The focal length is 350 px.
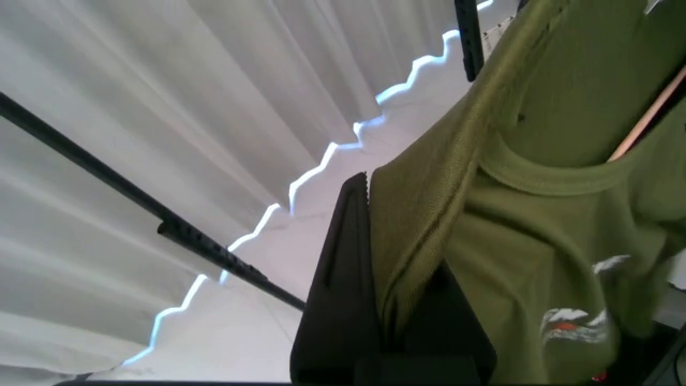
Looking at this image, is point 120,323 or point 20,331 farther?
point 120,323

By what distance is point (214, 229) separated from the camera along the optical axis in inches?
55.95

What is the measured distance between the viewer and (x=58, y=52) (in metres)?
0.866

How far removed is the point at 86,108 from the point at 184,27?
35.9 cm

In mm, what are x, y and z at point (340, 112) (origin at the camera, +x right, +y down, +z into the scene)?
(-2, -342, 1444)

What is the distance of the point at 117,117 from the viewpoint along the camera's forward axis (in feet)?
3.336

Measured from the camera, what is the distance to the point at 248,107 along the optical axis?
49.16 inches

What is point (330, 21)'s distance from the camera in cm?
125.0

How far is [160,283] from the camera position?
4.504ft

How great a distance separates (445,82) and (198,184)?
1125mm

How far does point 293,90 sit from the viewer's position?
51.81 inches

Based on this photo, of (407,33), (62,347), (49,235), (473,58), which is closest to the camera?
(473,58)

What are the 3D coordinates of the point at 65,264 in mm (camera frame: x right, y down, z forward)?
(-894, 226, 1121)

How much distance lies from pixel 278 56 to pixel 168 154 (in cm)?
50.3

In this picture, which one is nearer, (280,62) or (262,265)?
(280,62)

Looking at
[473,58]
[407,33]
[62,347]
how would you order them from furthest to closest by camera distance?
[407,33]
[62,347]
[473,58]

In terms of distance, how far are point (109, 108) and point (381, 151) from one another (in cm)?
97.0

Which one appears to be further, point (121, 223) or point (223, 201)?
point (223, 201)

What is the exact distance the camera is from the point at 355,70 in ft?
4.570

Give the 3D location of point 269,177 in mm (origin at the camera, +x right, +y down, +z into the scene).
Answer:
(-295, -71, 1444)

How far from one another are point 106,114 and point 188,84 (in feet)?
0.806

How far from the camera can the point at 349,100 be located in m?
1.487

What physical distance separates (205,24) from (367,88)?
0.679 m
